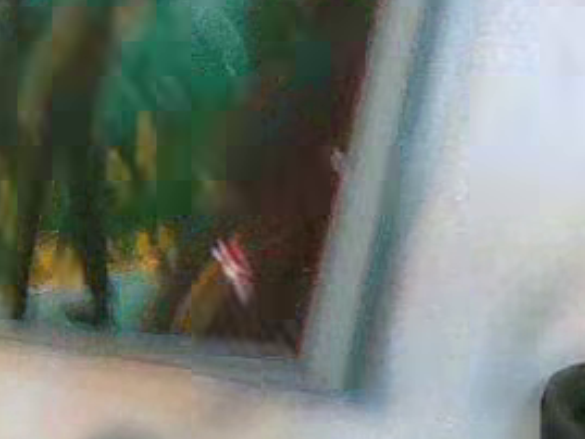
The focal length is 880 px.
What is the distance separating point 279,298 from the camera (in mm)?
110

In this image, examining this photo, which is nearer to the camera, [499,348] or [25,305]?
[499,348]

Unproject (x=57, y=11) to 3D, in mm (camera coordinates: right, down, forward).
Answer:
(-40, -35, 149)

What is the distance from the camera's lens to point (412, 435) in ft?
0.354

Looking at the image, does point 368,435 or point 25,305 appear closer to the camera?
point 368,435

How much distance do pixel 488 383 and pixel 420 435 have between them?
0.010 m

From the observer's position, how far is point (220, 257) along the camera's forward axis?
11.6 centimetres

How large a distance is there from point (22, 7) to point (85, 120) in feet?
0.103

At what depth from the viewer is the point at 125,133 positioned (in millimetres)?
132

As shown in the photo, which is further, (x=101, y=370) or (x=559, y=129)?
(x=101, y=370)

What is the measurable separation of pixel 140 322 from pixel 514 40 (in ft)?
0.199

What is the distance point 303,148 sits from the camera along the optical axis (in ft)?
0.379

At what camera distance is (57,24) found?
0.148 metres

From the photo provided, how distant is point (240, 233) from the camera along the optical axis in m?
0.116

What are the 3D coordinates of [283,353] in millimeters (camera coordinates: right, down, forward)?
(-1, 17, 107)

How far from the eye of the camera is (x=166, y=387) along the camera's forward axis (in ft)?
0.405

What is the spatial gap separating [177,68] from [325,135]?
0.029 metres

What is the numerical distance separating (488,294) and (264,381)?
0.031 meters

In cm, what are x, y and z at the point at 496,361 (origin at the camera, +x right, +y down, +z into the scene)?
(2.4, 1.7, 10.6)

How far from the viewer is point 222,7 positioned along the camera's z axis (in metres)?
0.131

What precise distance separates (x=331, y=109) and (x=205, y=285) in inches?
1.11
